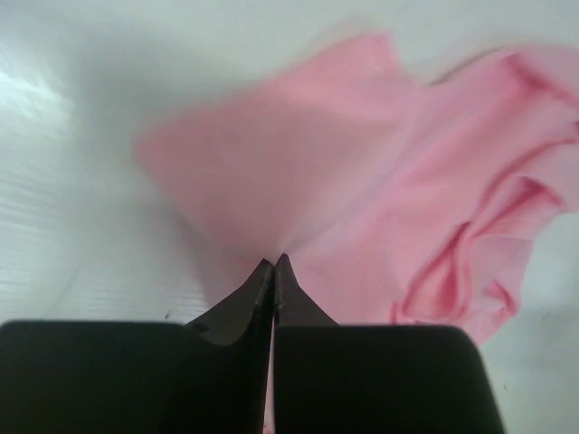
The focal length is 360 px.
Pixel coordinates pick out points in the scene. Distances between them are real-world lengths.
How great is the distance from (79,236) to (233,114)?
9.5cm

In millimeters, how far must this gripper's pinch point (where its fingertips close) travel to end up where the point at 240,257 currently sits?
62

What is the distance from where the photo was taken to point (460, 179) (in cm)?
25.2

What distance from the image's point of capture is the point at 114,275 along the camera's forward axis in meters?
0.18

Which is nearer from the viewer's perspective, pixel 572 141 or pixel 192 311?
pixel 192 311

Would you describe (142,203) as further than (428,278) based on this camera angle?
No

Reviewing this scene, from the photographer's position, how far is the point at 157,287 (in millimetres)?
190

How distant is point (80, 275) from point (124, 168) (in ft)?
0.18

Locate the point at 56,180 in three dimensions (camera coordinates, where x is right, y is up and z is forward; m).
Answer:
(-0.103, 0.018, 0.155)

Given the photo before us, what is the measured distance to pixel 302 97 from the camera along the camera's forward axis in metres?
0.19

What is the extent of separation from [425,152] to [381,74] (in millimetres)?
62

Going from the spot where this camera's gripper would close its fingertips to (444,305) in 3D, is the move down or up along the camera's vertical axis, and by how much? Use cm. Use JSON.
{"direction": "down", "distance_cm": 5.2}

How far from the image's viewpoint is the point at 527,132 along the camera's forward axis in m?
0.27

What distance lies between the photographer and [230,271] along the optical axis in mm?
207

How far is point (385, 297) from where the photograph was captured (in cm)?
25.5

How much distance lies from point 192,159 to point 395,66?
0.13 m

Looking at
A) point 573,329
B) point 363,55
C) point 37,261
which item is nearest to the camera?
point 37,261

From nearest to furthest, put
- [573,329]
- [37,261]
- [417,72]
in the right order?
[37,261] → [417,72] → [573,329]

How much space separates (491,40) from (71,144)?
26.9 cm

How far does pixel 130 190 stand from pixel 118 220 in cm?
1.6

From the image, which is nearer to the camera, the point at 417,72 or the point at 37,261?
the point at 37,261

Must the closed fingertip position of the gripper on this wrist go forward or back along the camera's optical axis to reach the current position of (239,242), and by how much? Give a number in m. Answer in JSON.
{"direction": "forward", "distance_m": 0.054}

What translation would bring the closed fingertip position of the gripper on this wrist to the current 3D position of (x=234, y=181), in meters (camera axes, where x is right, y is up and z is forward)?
(-0.023, 0.037, 0.041)

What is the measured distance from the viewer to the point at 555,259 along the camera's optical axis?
0.38 m

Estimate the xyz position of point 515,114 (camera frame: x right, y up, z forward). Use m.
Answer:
(0.168, 0.079, 0.261)

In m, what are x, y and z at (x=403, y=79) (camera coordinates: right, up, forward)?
(0.070, 0.087, 0.217)

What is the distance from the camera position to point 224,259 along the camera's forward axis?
7.99 inches
